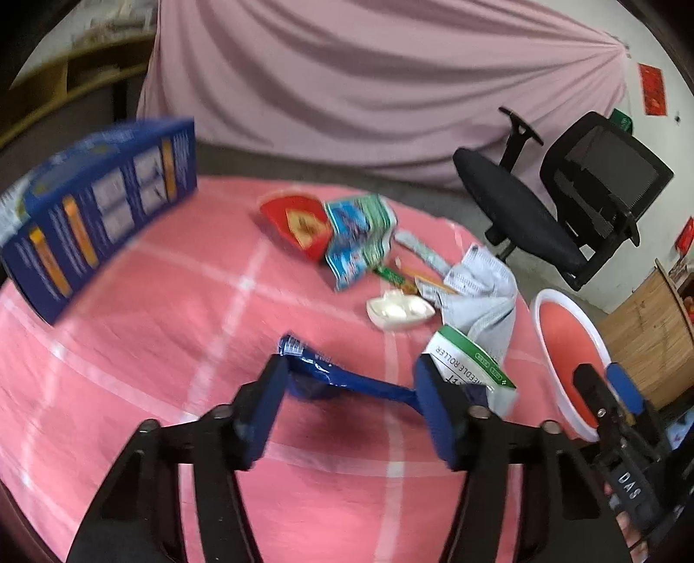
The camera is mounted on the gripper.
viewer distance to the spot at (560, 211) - 73.9 centimetres
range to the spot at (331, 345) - 17.6 centimetres
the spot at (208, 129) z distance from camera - 76.2 centimetres
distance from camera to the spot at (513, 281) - 23.1 centimetres
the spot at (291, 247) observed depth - 22.3 centimetres
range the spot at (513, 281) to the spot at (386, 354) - 15.6 centimetres
